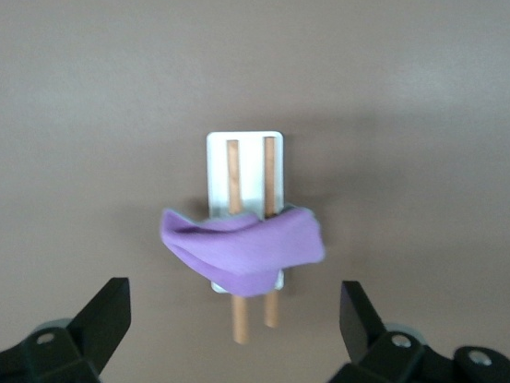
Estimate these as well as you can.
Tell me how much farther the gripper must advance to line up with the purple towel at pixel [241, 251]. (Unit: cm) Round it. 22 cm
